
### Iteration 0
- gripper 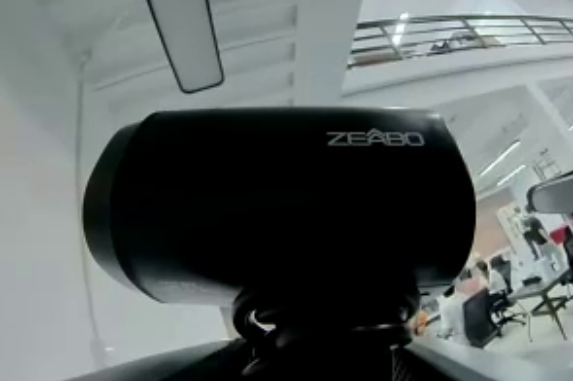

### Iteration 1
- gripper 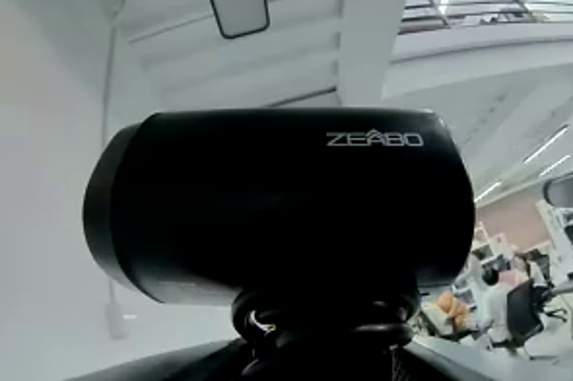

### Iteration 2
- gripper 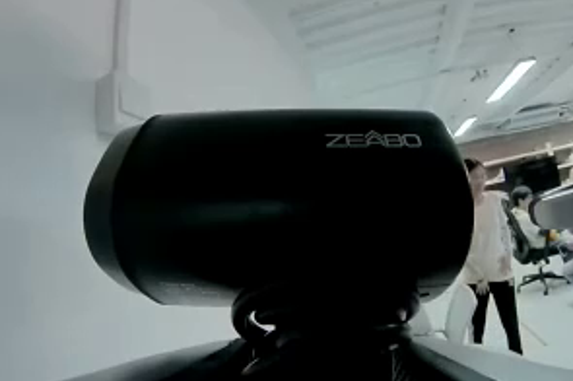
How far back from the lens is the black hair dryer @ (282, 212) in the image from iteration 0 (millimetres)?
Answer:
About 96 millimeters from the camera.
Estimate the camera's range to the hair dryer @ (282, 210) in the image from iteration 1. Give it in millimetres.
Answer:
96 millimeters or so.
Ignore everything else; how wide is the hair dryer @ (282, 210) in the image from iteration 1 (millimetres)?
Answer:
I'd estimate 67 millimeters.
